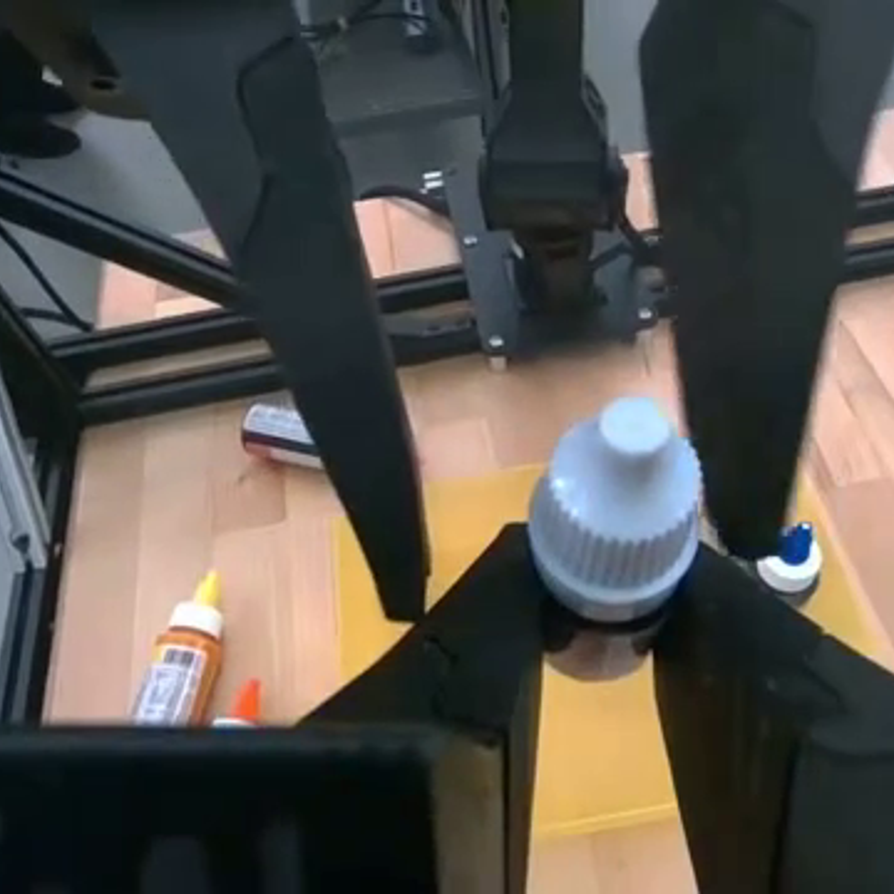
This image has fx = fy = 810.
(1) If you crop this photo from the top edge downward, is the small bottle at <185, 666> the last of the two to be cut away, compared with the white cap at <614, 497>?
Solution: Yes.
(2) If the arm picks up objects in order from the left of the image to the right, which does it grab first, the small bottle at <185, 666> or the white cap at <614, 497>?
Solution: The small bottle.
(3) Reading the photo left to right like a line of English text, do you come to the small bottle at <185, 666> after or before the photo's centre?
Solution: Before.
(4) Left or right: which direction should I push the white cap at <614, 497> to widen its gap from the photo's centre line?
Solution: Right.
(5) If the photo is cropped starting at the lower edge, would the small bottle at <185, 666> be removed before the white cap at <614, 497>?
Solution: Yes.
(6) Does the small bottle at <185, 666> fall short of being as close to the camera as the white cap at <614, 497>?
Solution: Yes.
